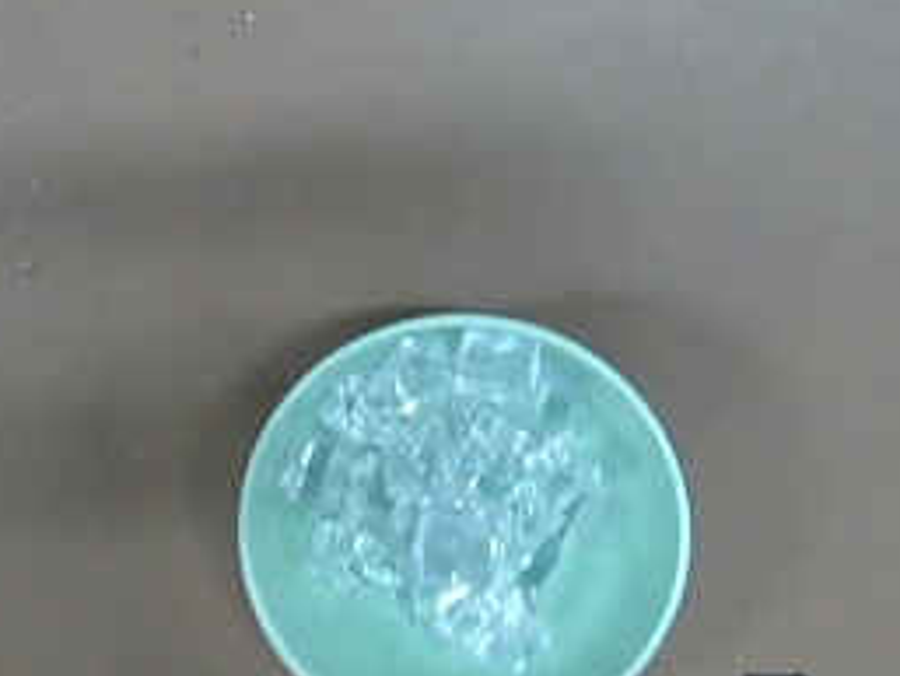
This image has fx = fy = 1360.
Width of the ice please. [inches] It's about 3.6 in across.
